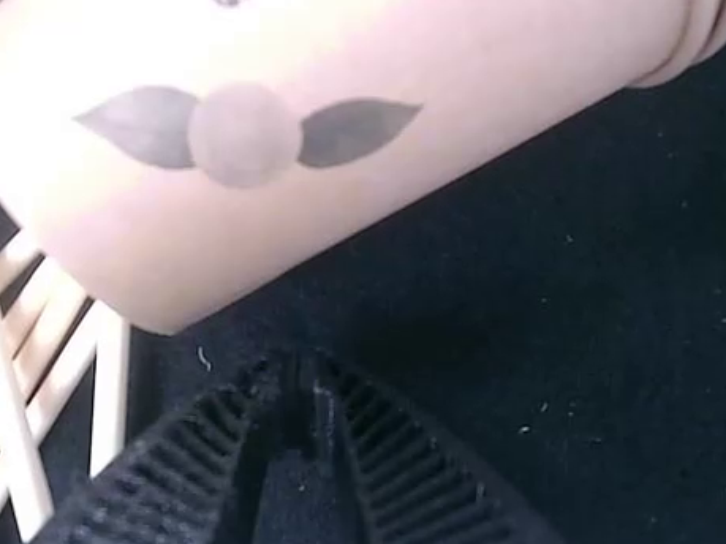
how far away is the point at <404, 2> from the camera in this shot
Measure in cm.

~8.4 cm

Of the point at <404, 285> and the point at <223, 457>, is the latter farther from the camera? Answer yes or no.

no

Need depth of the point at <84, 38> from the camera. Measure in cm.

~8.8 cm

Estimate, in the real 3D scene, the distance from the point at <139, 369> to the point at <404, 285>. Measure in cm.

~5.4 cm

